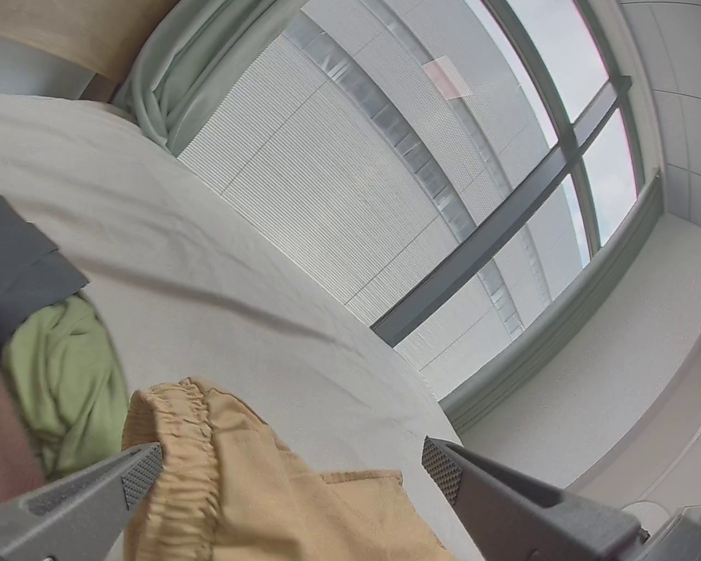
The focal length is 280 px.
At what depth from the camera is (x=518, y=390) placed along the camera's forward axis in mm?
1859

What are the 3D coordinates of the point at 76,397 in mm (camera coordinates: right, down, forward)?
(-145, 62, 97)

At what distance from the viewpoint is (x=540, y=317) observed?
5.677ft

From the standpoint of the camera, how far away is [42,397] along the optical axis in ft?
0.260

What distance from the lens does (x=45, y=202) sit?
0.185m

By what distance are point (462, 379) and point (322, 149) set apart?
1.602 meters

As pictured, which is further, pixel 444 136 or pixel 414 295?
pixel 414 295

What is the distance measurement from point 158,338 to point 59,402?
5.64 inches

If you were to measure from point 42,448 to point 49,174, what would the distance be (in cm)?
35.1

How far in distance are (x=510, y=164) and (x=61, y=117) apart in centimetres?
179.5

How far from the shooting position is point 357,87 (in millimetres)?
1001

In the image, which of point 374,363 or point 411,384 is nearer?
point 374,363

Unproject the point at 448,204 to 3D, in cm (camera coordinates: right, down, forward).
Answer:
(48.4, -36.9, 136.8)

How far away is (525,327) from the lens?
1.779m

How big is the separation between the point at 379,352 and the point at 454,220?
783mm

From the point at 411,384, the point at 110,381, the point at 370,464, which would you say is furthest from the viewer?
the point at 411,384

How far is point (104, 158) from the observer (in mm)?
371

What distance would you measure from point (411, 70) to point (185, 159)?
3.214ft

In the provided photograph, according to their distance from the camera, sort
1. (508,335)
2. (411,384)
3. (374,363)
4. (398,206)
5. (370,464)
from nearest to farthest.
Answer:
(370,464) → (374,363) → (411,384) → (398,206) → (508,335)

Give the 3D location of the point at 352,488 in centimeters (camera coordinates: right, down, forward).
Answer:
(1.4, 25.9, 30.1)

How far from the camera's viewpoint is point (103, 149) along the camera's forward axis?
0.391 metres

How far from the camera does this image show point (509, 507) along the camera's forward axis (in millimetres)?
51

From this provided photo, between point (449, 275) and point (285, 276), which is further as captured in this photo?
point (449, 275)
